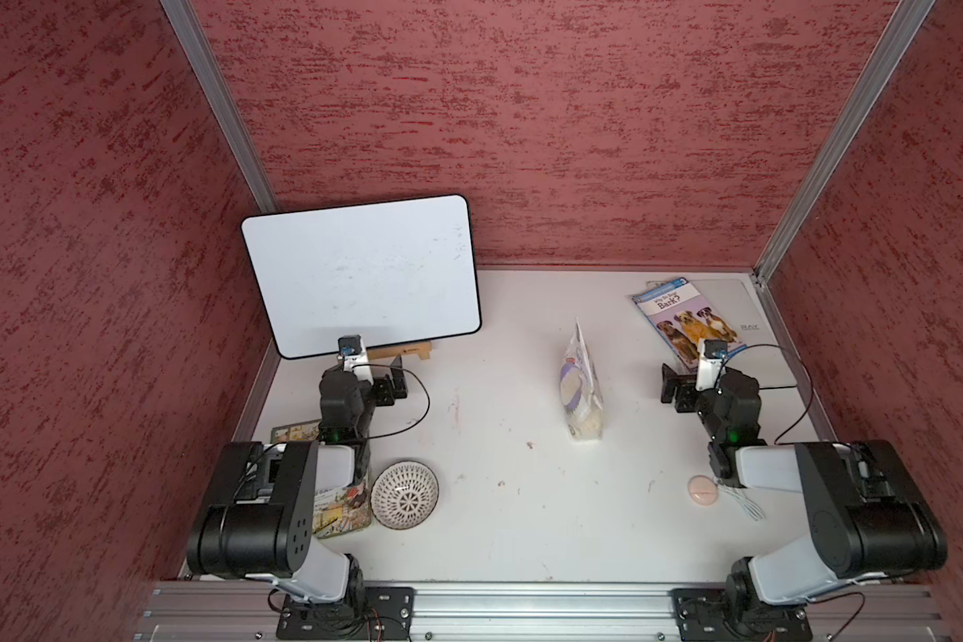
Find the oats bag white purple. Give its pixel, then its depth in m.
(582, 402), 0.868 m
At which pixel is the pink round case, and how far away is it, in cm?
(702, 489), 87.2 cm
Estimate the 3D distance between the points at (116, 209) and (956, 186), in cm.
123.7
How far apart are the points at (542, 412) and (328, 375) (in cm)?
42.4
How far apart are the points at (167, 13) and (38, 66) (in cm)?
29.2
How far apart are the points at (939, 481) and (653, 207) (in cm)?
71.1
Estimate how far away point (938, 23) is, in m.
0.776
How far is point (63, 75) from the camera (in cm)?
61.2
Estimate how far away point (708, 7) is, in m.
0.806
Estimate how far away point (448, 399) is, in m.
0.999
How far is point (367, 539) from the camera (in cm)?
83.0
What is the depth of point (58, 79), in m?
0.607
